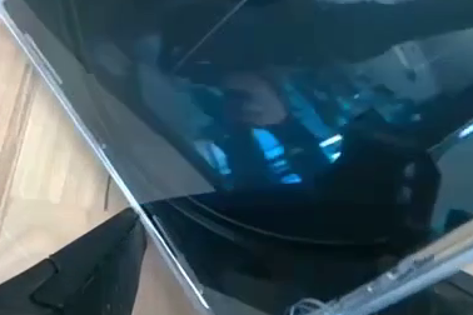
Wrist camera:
Could you estimate how far the case at (295, 131) is from the fingertips of the gripper? 3.7 centimeters away.
